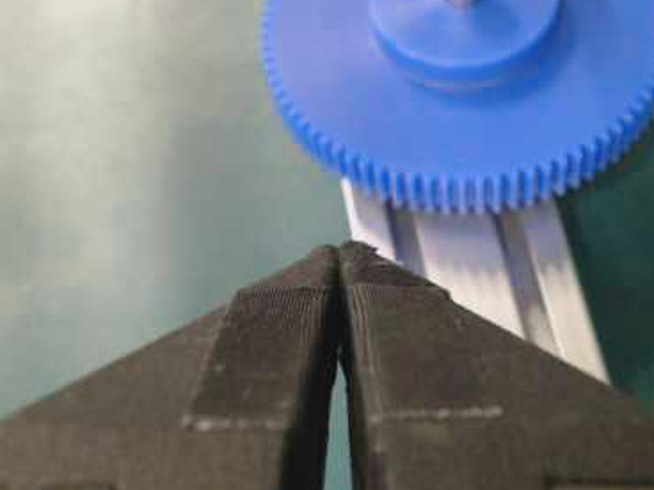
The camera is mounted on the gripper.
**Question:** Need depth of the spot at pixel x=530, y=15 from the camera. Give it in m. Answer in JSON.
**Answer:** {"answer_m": 0.319}

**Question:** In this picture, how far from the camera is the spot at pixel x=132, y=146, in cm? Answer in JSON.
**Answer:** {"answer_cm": 39.3}

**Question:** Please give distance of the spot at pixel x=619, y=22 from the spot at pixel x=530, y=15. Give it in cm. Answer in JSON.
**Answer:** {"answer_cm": 2.6}

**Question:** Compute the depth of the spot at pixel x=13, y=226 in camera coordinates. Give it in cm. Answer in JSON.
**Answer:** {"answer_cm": 38.3}

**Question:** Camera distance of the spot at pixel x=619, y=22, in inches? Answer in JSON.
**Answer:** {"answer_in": 12.7}

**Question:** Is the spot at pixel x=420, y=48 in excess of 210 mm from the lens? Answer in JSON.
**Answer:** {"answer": true}

